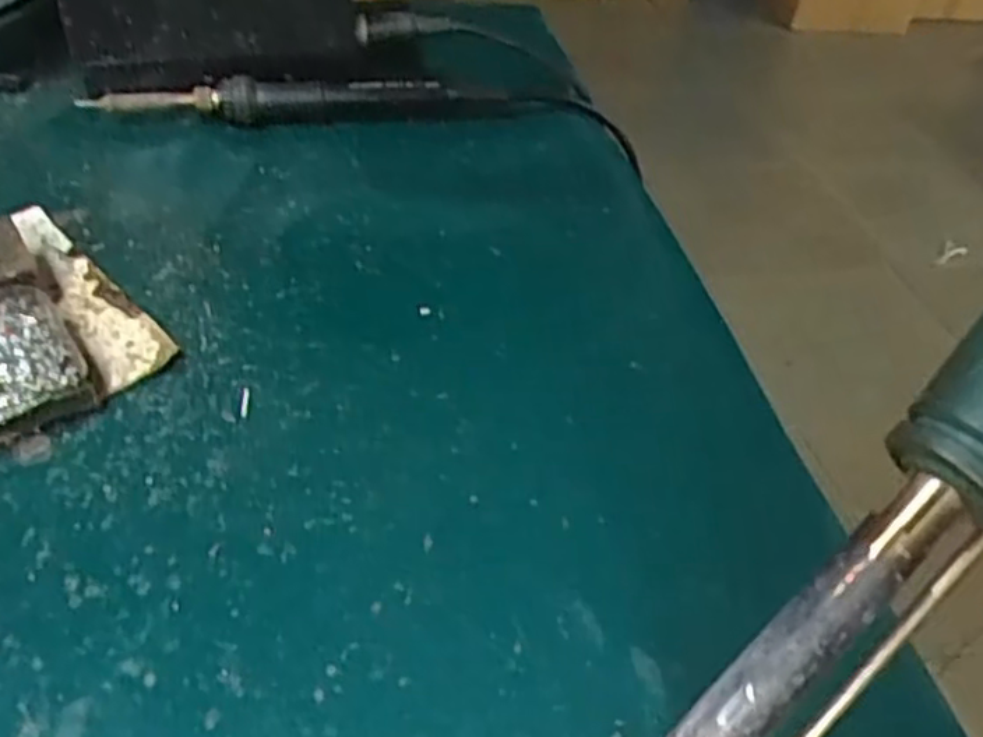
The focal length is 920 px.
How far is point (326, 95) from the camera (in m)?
0.479
